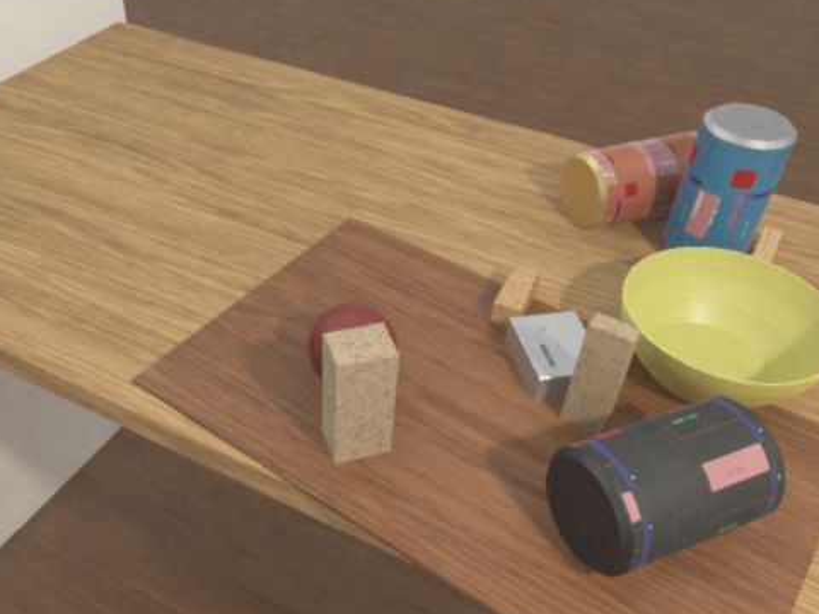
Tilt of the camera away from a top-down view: 50°
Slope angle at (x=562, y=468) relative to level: 90°
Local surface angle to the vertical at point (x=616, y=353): 1°
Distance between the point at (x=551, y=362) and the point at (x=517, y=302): 6.5cm
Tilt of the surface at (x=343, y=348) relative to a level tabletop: 0°
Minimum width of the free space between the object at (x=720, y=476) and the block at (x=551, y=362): 6.2cm
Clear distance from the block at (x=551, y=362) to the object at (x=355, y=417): 10.9cm
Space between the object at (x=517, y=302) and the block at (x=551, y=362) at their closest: 1.0cm
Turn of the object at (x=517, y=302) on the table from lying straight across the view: 68°
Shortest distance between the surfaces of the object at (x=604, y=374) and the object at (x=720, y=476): 2.8cm
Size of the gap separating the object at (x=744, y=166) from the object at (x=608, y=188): 0.7cm
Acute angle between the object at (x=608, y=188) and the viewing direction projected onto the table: 63°
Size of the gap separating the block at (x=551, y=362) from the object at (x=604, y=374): 0.8cm
